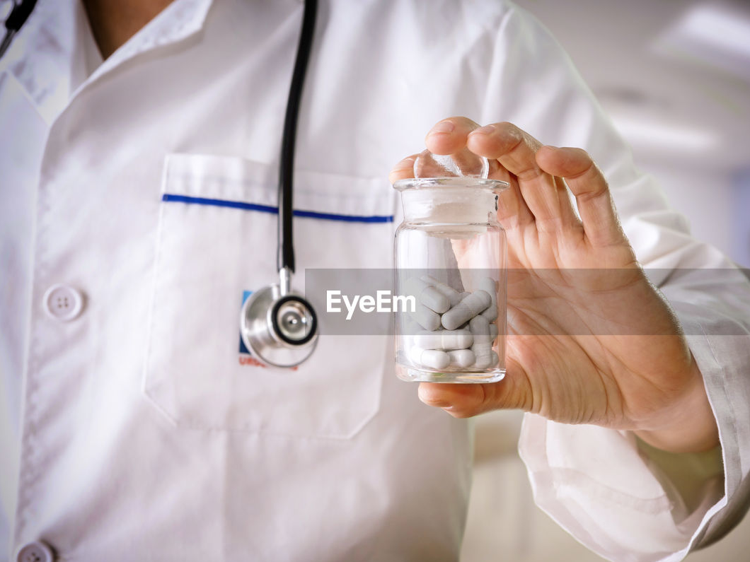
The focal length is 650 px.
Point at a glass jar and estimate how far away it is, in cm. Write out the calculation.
Location: (450, 281)
Edges: (450, 178), (452, 381)
Span in pixels = √((452 - 450)² + (381 - 178)²) = 203 px
Physical span ≈ 8.4 cm
Depth = focal length × physical span / span in pixels = 650 × 8.4 / 203 = 26.9 cm
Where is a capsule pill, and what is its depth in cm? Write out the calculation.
Location: (444, 339)
Edges: (415, 339), (472, 338)
Span in pixels = √((472 - 415)² + (339 - 338)²) = 57 px
Physical span ≈ 2.2 cm
Depth = focal length × physical span / span in pixels = 650 × 2.2 / 57 = 25.1 cm
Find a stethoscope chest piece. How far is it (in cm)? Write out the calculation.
Location: (279, 327)
Edges: (250, 295), (307, 358)
Span in pixels = √((307 - 250)² + (358 - 295)²) = 85 px
Physical span ≈ 3.8 cm
Depth = focal length × physical span / span in pixels = 650 × 3.8 / 85 = 29.1 cm
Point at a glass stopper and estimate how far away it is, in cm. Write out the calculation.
Location: (450, 165)
Edges: (412, 165), (487, 165)
Span in pixels = 487 - 412 = 75 px
Physical span ≈ 3.0 cm
Depth = focal length × physical span / span in pixels = 650 × 3.0 / 75 = 26.0 cm
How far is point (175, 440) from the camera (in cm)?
30.9
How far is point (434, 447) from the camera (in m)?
0.35
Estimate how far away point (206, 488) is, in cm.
31.1
